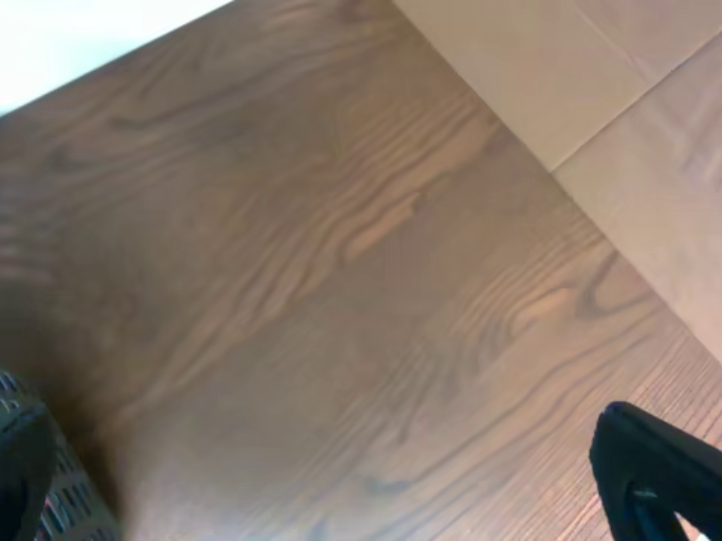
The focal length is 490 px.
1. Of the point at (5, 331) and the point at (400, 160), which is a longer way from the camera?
point at (400, 160)
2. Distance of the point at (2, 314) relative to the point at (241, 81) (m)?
0.358
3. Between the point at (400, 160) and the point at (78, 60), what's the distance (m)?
0.375
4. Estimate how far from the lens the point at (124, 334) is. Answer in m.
0.467
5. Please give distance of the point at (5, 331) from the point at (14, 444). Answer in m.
0.465
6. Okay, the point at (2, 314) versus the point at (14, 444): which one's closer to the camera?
point at (14, 444)
